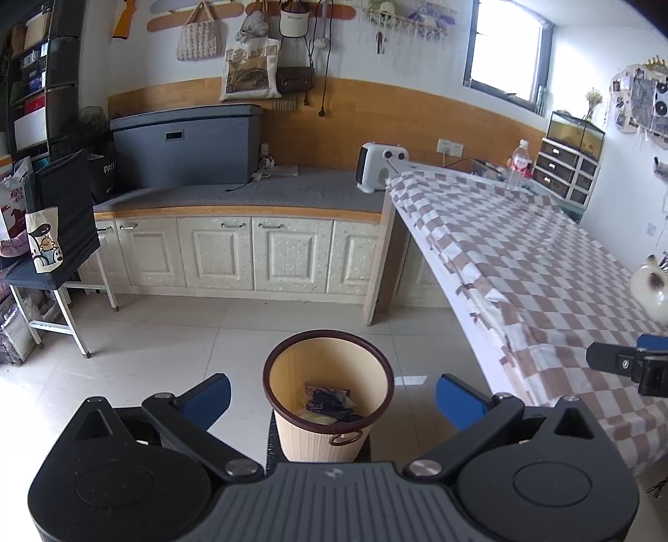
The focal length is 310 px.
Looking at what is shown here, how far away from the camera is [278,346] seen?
2.033 feet

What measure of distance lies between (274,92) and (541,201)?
1332 millimetres

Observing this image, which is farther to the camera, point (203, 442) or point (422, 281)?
point (422, 281)

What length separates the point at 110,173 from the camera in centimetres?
112.8

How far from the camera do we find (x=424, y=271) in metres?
1.456

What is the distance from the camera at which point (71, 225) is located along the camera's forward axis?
865 mm

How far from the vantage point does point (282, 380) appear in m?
0.651

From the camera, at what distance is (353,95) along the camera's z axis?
1.410 m

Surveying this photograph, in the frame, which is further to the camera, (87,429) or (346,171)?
(346,171)

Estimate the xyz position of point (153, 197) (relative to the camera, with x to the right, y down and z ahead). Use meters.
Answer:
(-0.828, -0.494, 1.203)

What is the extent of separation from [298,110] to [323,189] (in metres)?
0.557

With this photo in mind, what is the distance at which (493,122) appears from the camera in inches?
58.87

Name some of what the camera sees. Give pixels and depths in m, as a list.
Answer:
- blue wrapper (328, 397): 0.712 m

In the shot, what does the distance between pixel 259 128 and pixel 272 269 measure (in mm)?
757

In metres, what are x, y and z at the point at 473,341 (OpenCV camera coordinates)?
(0.226, 0.060, 0.467)

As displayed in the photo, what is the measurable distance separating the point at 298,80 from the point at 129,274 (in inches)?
52.25

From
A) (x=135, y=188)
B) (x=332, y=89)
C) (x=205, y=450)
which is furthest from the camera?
(x=332, y=89)

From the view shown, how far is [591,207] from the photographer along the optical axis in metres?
1.222
